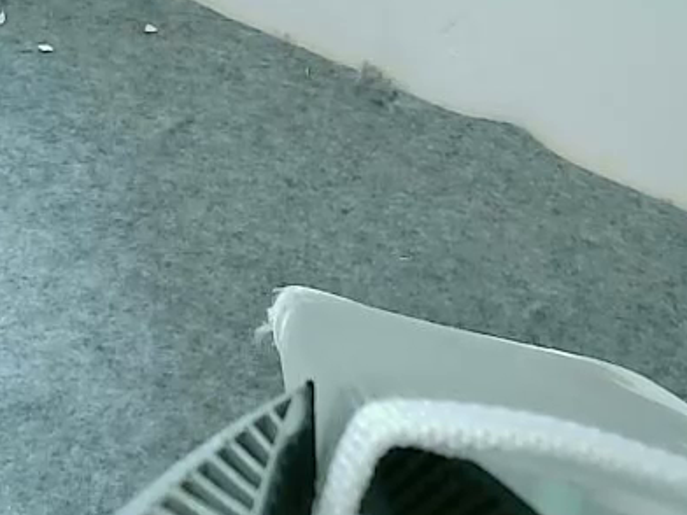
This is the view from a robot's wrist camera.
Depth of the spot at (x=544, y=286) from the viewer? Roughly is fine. About 0.38 metres.
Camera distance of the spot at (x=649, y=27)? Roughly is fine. Somewhere near 0.40 metres.
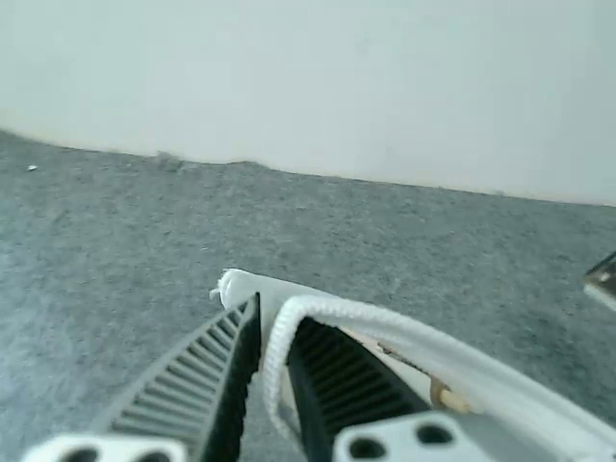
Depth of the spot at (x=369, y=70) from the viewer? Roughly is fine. About 0.40 metres.
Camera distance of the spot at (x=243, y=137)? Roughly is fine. Somewhere near 0.46 metres.
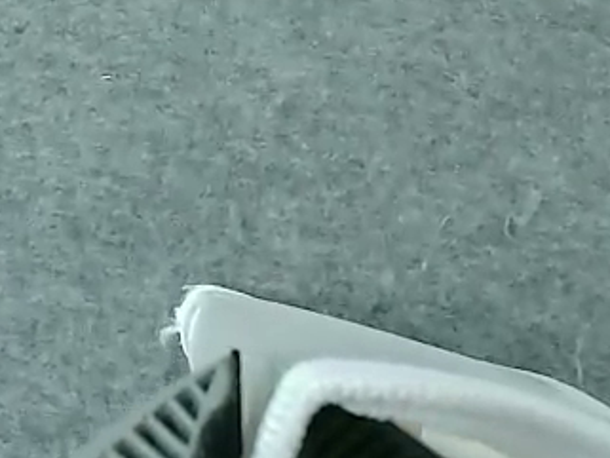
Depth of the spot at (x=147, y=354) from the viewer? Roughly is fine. About 0.29 metres.
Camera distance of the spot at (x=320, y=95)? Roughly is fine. Somewhere near 0.34 metres.
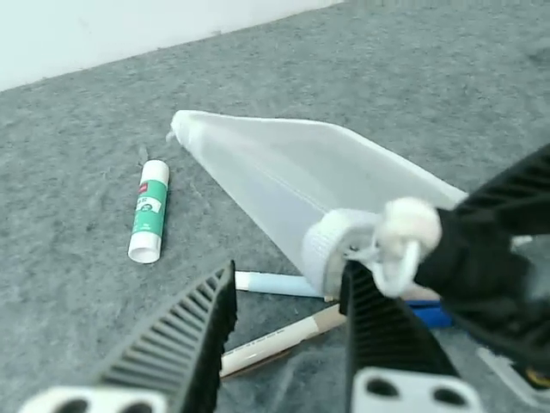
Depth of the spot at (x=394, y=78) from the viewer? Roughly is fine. About 0.32 metres.
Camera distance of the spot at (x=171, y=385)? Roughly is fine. Somewhere near 0.08 metres.
